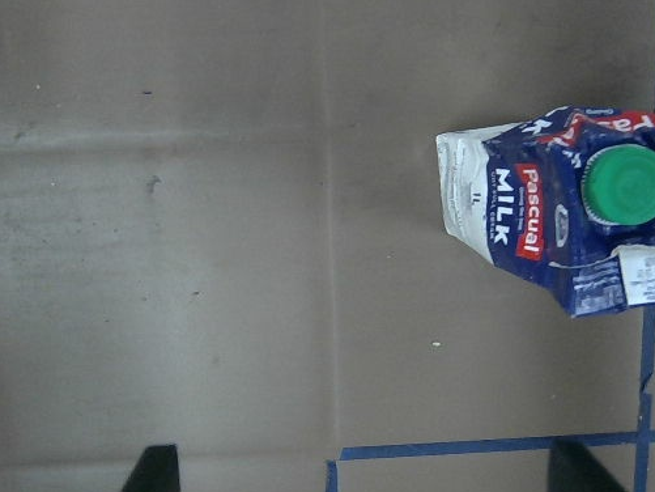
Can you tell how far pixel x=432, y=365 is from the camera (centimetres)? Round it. 45 centimetres
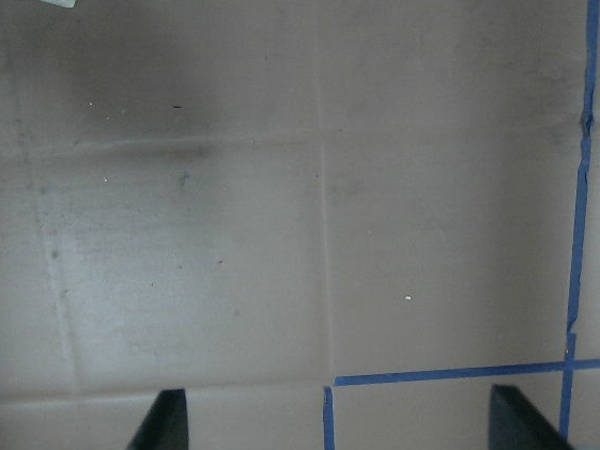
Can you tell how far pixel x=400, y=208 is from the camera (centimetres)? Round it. 45 centimetres
